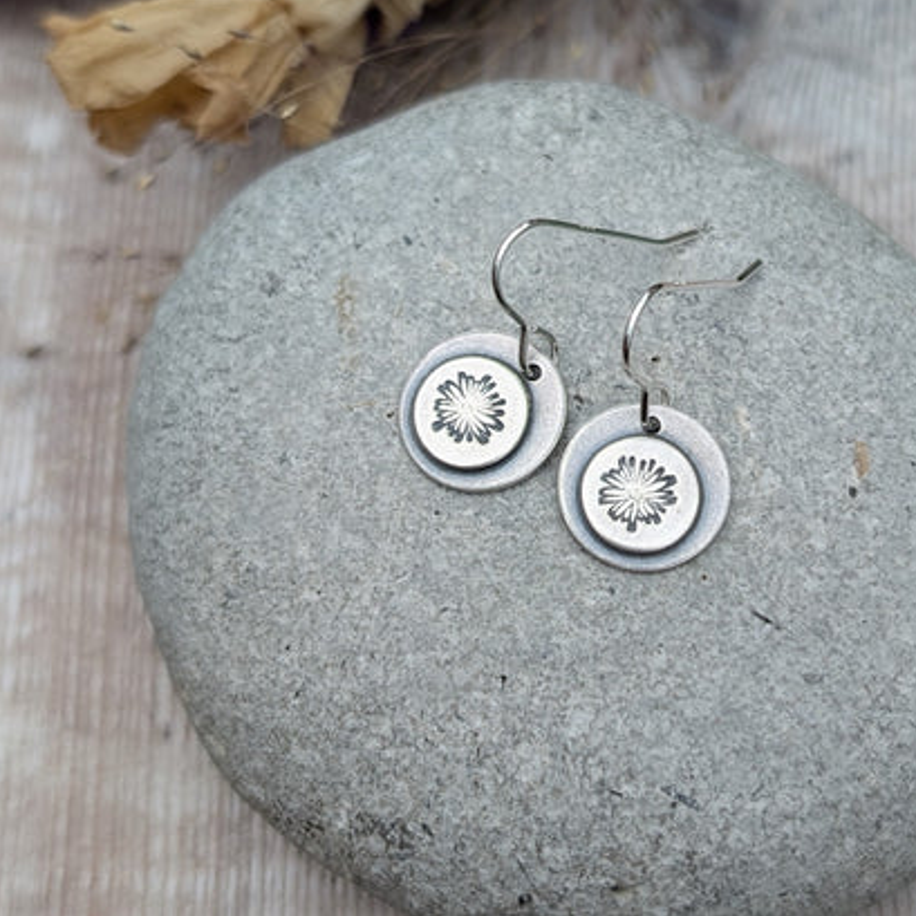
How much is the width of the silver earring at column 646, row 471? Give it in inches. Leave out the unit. 0.5
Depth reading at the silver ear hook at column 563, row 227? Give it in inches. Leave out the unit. 7.8
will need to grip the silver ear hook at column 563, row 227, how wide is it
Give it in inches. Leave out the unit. 0.4
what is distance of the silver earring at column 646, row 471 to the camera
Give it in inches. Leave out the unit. 7.4
